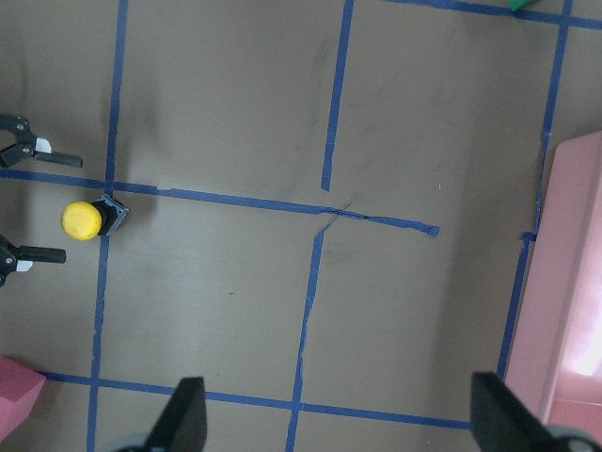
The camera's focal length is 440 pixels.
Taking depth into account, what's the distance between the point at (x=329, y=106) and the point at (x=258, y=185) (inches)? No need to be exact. Straight line: 5 in.
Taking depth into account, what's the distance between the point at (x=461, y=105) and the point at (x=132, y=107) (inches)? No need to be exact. Straight line: 14 in.
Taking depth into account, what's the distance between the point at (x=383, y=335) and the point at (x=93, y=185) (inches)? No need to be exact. Straight line: 15 in.
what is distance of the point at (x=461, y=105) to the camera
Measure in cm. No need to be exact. 48 cm.
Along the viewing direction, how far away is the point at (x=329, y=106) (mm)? I'd say 482 mm.
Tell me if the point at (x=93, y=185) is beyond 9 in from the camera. Yep.
